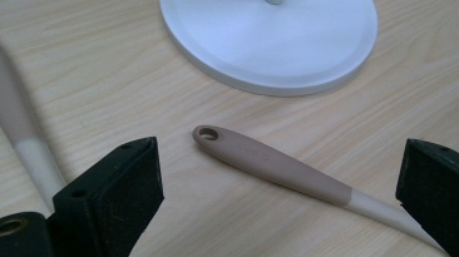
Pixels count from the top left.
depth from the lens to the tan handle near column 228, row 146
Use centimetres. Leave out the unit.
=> 18.6
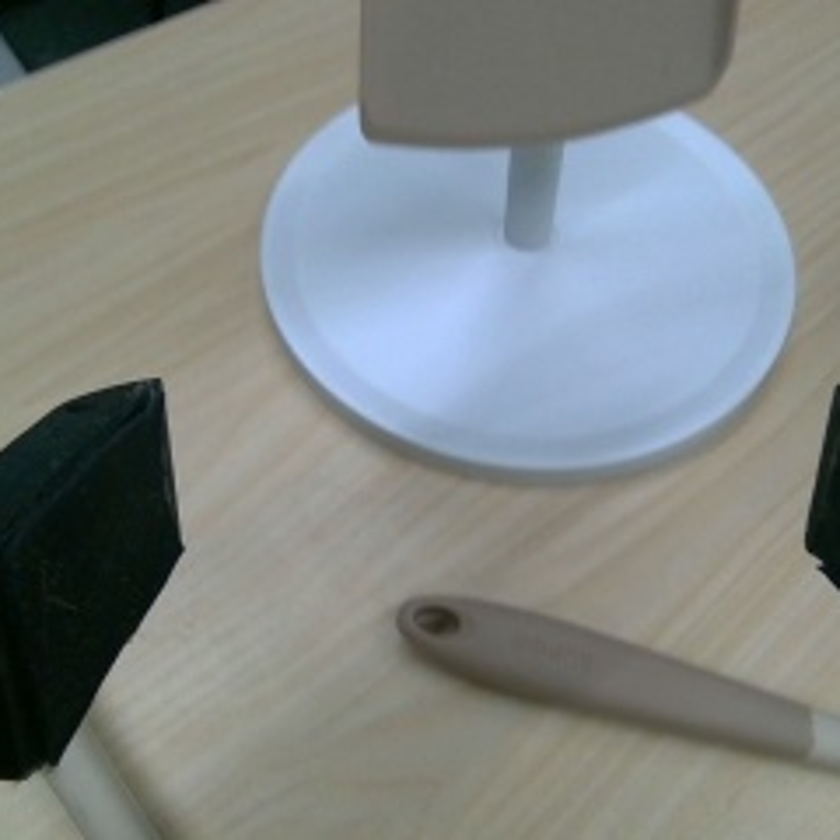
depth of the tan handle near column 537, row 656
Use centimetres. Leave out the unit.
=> 21.2
